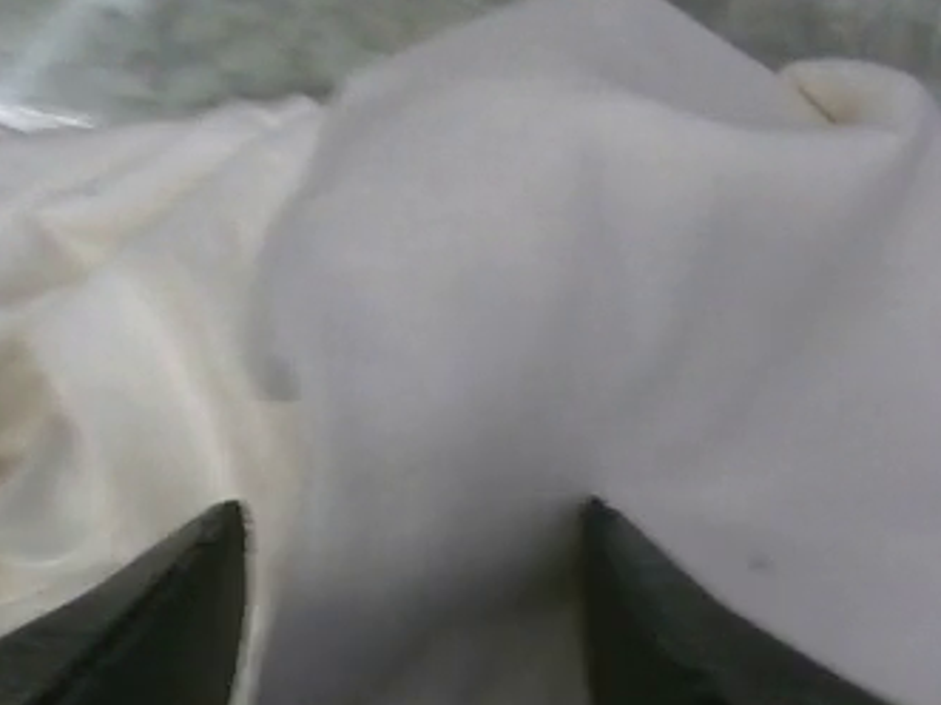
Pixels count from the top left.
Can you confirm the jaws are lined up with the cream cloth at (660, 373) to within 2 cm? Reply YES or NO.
NO.
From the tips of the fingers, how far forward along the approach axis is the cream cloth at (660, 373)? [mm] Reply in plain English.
Along where the gripper points, the separation between its tips and the cream cloth at (660, 373) is 16 mm.
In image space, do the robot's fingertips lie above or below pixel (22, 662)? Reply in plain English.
The robot's fingertips appear above pixel (22, 662) in the photo.
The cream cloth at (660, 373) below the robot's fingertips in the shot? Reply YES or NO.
NO.
